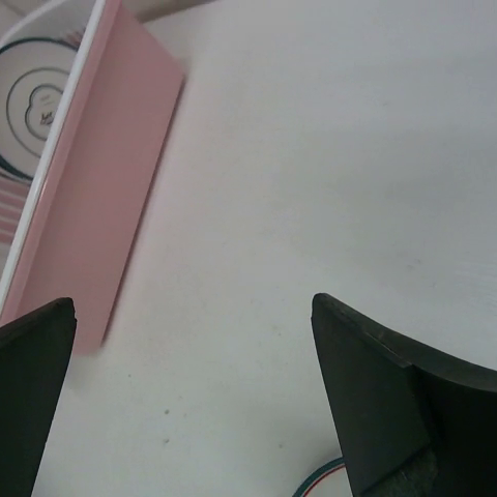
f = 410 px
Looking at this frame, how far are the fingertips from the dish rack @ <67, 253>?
My estimate: 31.1 centimetres.
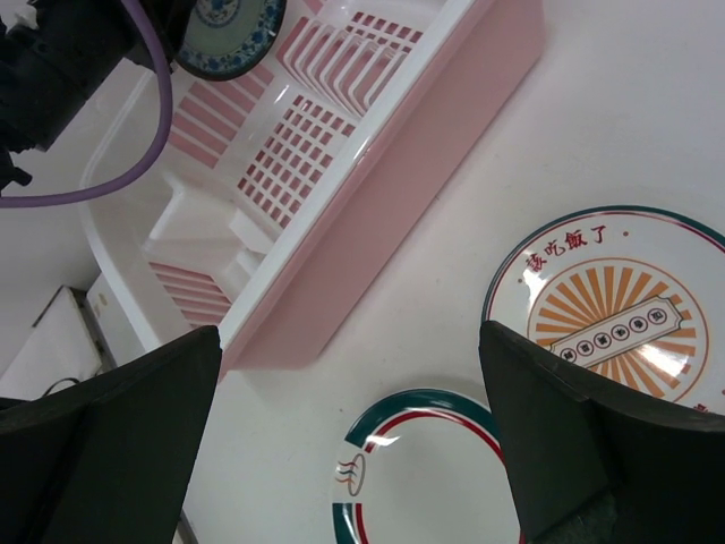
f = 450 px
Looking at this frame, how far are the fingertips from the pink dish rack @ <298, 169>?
My estimate: 38.4 centimetres.
